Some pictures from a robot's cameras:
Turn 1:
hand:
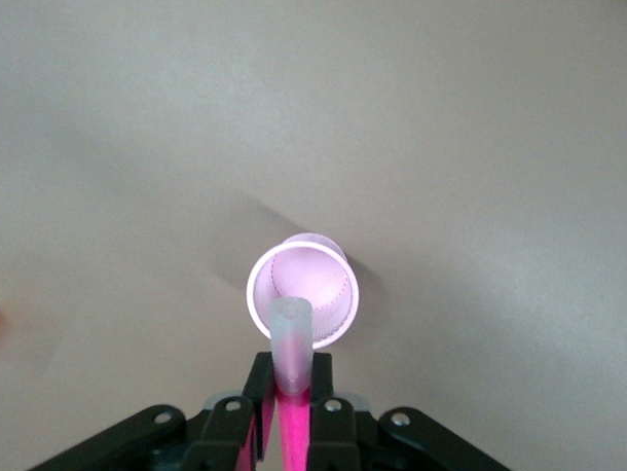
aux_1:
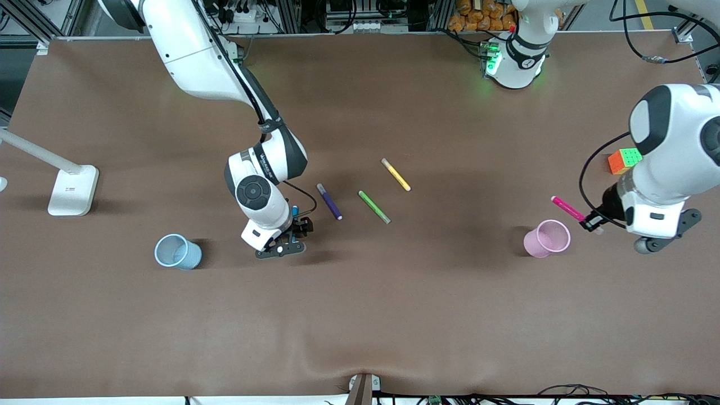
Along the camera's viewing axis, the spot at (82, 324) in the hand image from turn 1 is 423 mm out.
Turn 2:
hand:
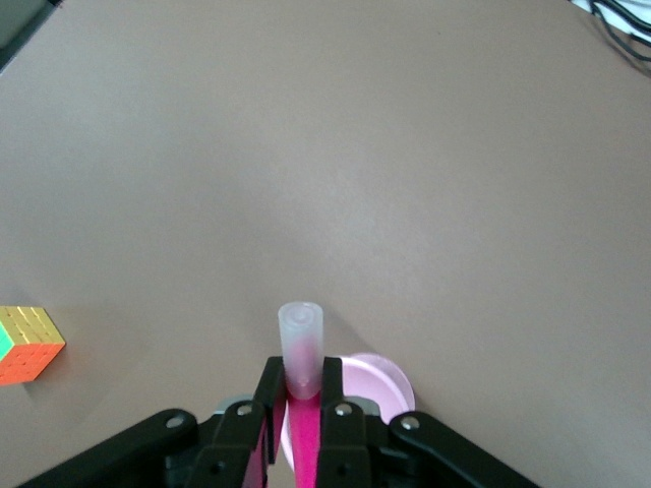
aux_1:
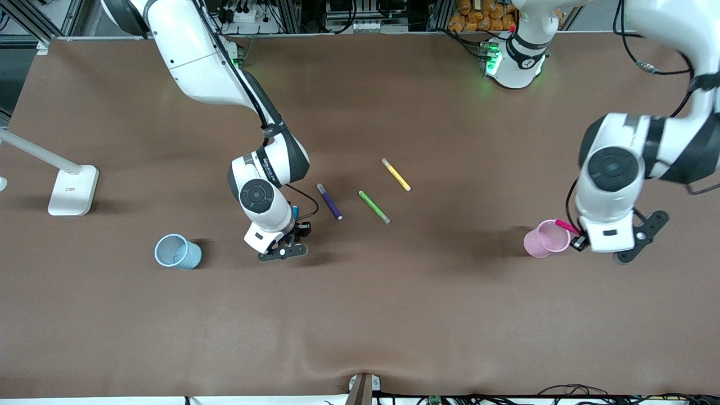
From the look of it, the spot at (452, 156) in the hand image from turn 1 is 380 mm from the camera.
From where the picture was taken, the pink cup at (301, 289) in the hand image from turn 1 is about 391 mm away.
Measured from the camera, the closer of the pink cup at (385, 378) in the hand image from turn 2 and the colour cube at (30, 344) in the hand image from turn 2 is the pink cup.
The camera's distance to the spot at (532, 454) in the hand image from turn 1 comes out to 410 mm.
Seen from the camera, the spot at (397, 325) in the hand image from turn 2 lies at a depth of 339 mm.
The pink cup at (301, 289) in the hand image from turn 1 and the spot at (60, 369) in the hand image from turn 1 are 283 mm apart.
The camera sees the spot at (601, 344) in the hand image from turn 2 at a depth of 295 mm.
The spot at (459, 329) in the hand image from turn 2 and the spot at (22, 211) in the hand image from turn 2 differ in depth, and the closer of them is the spot at (459, 329) in the hand image from turn 2.
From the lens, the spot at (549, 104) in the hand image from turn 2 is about 340 mm away.
